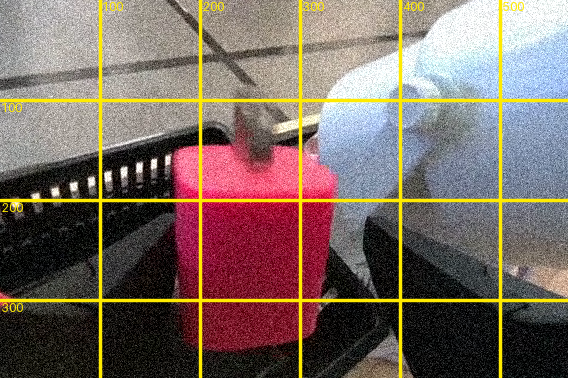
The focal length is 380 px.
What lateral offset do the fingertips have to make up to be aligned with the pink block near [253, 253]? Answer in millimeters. 6 mm left
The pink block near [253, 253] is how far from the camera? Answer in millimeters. 85 mm
